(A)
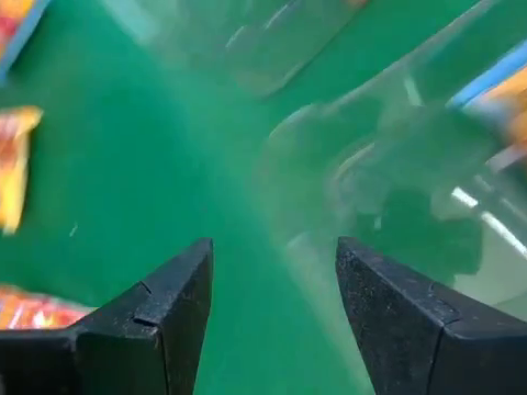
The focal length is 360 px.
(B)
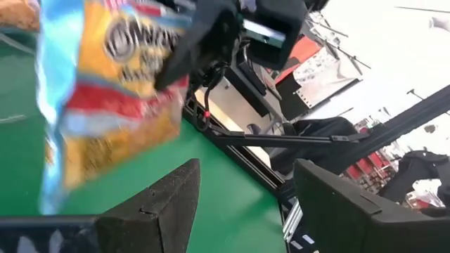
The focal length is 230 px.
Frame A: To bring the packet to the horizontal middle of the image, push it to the right.
